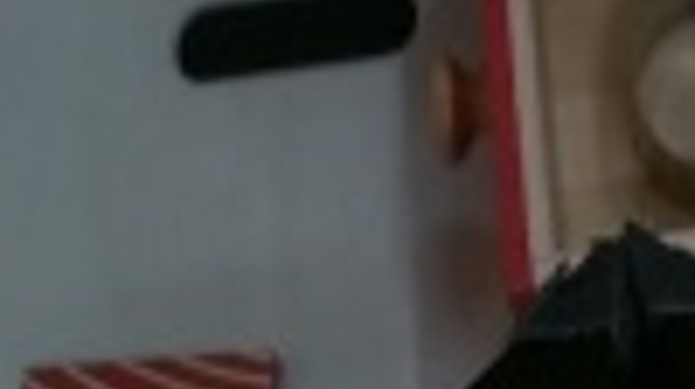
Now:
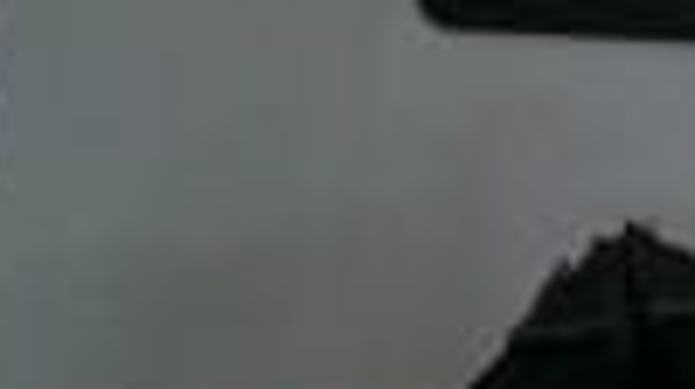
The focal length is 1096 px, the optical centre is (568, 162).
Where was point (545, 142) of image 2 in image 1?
[271, 151]
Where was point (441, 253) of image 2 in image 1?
[205, 242]
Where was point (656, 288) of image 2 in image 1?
on the gripper
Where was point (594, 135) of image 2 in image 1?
[304, 140]
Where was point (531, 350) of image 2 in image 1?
on the gripper
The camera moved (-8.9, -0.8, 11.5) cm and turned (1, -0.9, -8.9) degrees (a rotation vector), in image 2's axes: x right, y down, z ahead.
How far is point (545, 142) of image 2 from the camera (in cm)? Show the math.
Same point in image 1: (271, 151)
Lens distortion: small
Without the rotation = (271, 151) rotated by (-1, 0.9, 8.9) degrees = (293, 126)
Shift in x = 293 − 545 = -252 px
Pixels from centre = 293 − 568 = -275 px
Depth = (focal length × move right − pixels from centre × move ahead) ÷ shift = (1096 × (-8.9) − (-275) × 11.5) ÷ (-252) = (-9754.4 − (-3162.5)) ÷ (-252) = -6591.9 ÷ (-252) = 26.2 cm
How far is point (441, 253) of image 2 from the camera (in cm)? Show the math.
Same point in image 1: (205, 242)
Lens distortion: small, but non-square pixels can throw off triangulation
Estimated depth ≈ 25.1 cm
